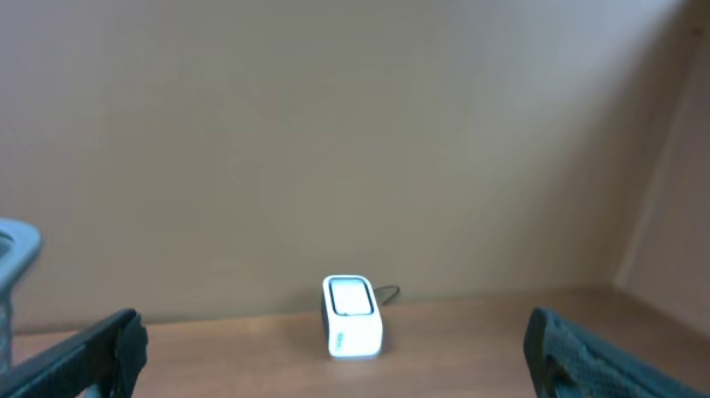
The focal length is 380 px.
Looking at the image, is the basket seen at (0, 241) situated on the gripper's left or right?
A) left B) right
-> A) left
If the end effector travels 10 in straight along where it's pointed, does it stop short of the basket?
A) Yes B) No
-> B) No
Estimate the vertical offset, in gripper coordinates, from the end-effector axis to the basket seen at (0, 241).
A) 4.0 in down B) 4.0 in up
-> A) 4.0 in down
